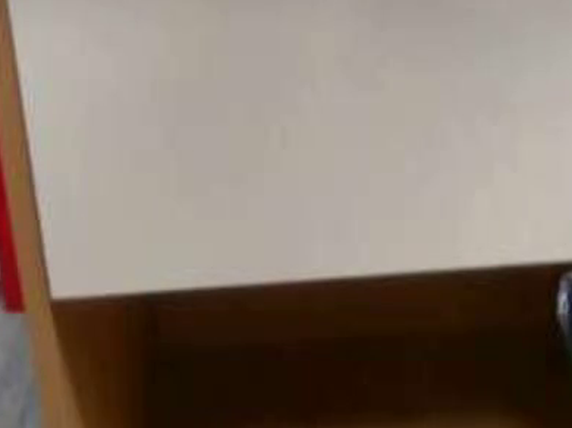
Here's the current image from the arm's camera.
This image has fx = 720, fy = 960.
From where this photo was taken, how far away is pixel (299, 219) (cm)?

~31.2 cm.

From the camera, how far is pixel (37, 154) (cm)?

~28.9 cm.

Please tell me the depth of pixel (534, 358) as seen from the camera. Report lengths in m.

~0.650 m.

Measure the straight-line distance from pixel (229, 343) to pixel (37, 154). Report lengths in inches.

~15.6 in.

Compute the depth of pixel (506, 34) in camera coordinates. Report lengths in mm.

~292 mm.

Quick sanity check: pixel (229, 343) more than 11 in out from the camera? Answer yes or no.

Yes.

